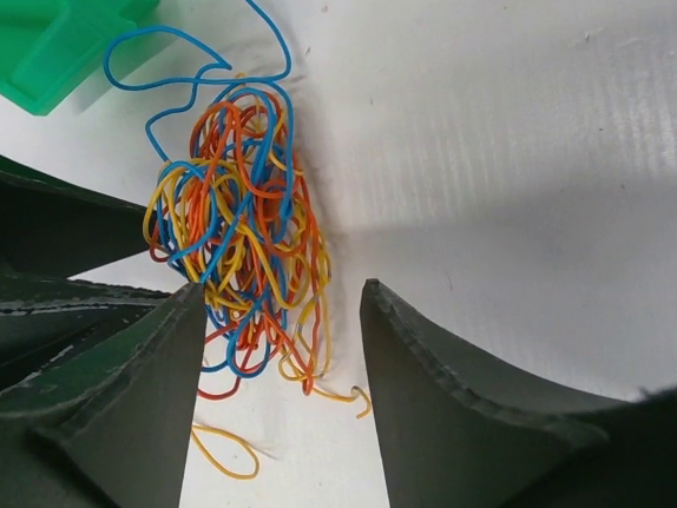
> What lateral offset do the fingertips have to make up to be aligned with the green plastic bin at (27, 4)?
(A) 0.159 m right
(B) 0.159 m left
B
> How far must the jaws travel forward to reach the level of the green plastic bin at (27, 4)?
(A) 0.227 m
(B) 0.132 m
A
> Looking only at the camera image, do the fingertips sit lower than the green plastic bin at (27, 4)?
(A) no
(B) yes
B
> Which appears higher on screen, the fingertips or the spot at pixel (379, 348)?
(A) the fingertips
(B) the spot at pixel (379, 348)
A
